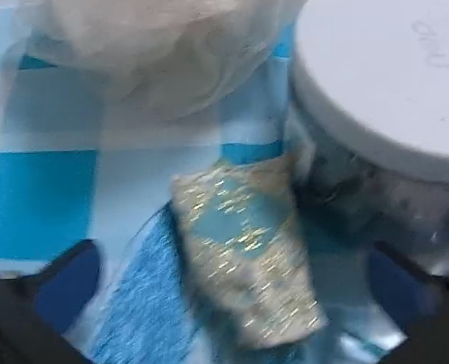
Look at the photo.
Question: The blue tassel at 143,295 or the spot at pixel 150,137, farther from camera?
Answer: The spot at pixel 150,137 is more distant.

Question: Find the distance between the spot at pixel 29,327 and the camera. (Unit: centimeters) A rough figure will do.
Answer: I'd say 8 cm.

Question: For this image, determine the depth of the white-lidded jar at 417,91. (Unit: centimeters) A rough figure will do.
Answer: The white-lidded jar at 417,91 sits about 14 cm away.

Question: If you measured straight from the spot at pixel 150,137 to the blue tassel at 143,295 with a ruler, what would you get (centimeters)? A rough figure will do.
Answer: 8 cm or so.

Question: which of the spot at pixel 362,53 and the spot at pixel 360,272 does the camera see from farther away
Answer: The spot at pixel 360,272, it's more distant.

Question: Check whether the distance from the camera to the spot at pixel 436,339 is below 4.5 cm.
Answer: No

Question: Does the camera see the spot at pixel 258,333 from a shorter distance than the spot at pixel 163,281?
Answer: Yes

